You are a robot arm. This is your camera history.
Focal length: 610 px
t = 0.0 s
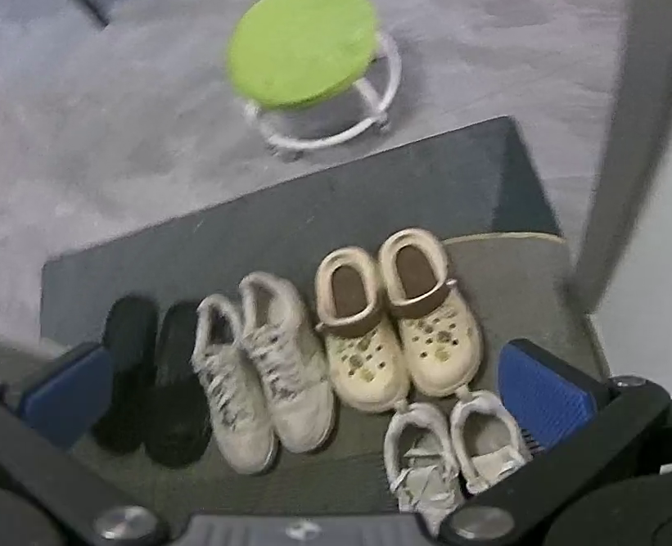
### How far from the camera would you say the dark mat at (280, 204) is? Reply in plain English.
Looks like 1048 millimetres.

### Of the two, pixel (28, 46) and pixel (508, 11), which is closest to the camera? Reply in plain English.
That would be pixel (508, 11).

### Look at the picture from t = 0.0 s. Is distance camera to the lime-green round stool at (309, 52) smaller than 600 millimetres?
No.

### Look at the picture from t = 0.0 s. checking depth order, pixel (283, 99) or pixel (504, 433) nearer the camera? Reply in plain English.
Pixel (504, 433), by the look of it.

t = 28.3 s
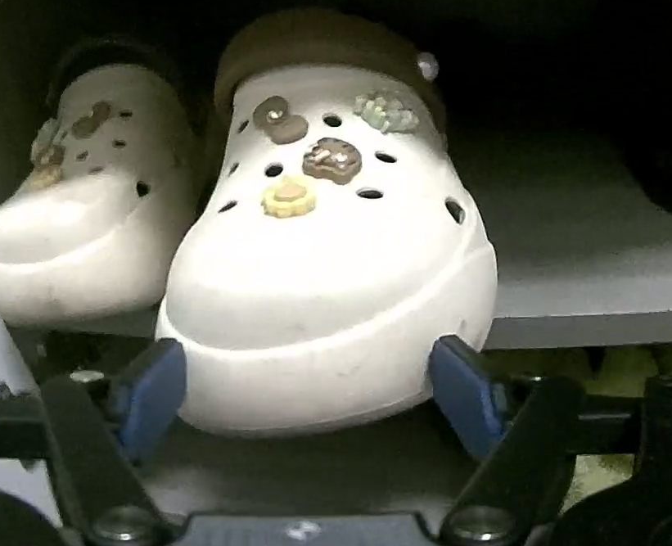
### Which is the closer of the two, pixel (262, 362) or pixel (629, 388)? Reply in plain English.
The nearer one is pixel (262, 362).

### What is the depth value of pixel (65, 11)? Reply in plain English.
Approximately 384 millimetres.

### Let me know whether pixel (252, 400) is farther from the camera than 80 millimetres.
Yes.

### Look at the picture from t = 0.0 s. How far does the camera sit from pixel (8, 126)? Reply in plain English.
It's about 1355 millimetres away.

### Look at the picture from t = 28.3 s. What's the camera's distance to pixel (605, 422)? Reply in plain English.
That's 87 millimetres.

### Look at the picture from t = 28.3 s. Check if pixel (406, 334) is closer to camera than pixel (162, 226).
Yes.

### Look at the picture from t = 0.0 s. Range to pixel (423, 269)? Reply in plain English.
I'd estimate 873 millimetres.

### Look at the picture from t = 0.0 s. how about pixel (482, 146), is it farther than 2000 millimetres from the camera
No.

